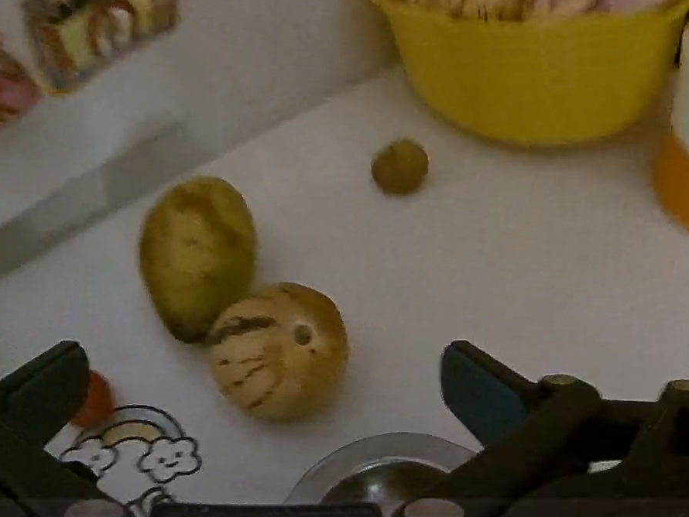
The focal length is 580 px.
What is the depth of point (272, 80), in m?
0.349
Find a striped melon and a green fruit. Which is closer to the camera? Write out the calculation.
Striped melon: pixel (277, 353), depth ~ 18.8 cm
Green fruit: pixel (197, 256), depth ~ 22.7 cm
Compare the depths: 18.8 < 22.7
Closer to the camera: striped melon
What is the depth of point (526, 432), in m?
0.072
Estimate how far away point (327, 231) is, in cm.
28.5
